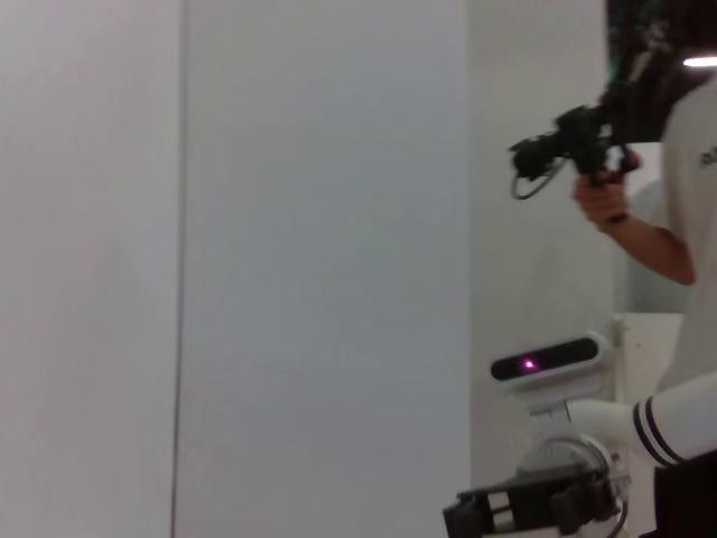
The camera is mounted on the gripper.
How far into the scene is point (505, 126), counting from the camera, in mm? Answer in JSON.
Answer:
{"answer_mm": 1978}
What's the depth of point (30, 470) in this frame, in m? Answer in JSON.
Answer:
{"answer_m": 0.615}
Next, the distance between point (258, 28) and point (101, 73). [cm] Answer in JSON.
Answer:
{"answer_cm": 28.4}
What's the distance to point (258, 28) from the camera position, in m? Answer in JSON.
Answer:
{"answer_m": 0.970}
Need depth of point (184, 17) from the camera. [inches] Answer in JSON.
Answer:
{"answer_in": 38.5}
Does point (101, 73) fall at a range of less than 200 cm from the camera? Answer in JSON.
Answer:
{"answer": true}
